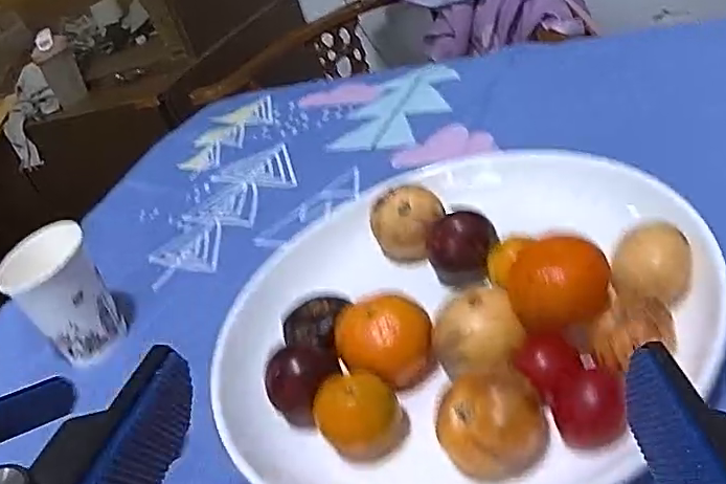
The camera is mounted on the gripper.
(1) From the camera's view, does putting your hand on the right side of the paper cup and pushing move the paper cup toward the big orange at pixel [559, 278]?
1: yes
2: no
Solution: 2
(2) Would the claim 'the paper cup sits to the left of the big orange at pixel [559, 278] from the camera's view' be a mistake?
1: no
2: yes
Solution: 1
